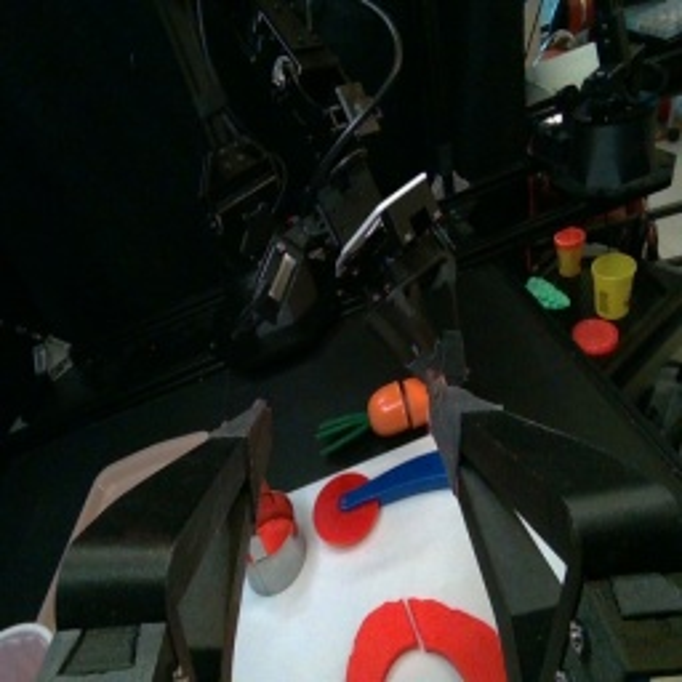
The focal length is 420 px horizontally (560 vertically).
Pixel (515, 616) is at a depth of 10 centimeters.
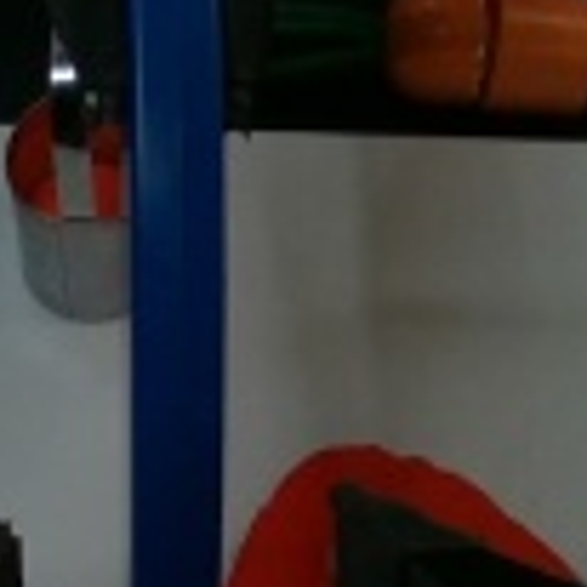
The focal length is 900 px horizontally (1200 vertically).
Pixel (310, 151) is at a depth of 35 centimeters.
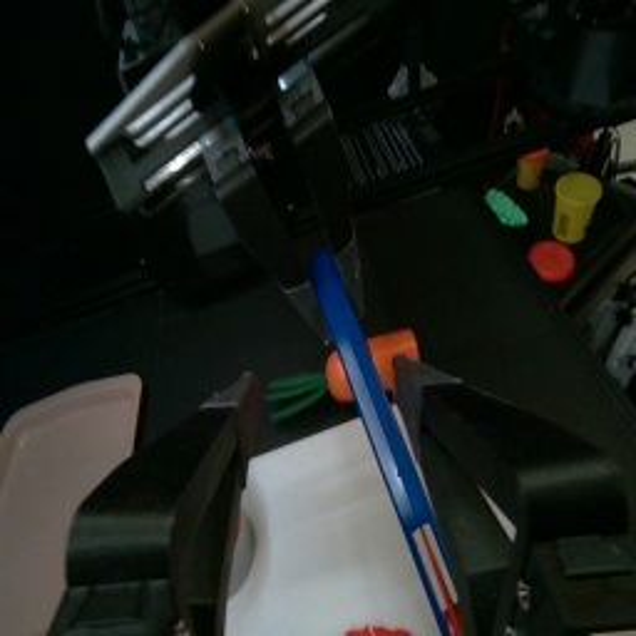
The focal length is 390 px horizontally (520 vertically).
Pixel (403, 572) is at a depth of 27 centimeters.
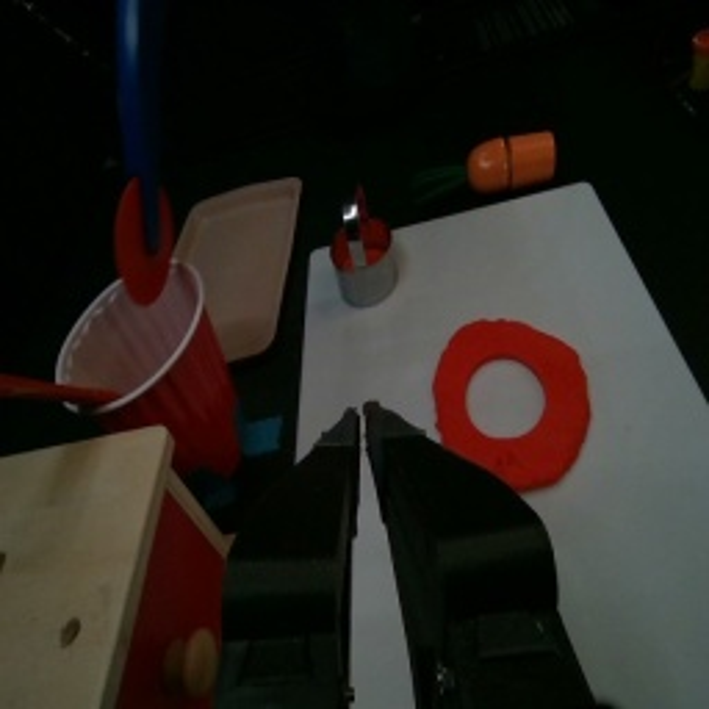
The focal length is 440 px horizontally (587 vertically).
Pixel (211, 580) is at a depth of 26 centimeters.
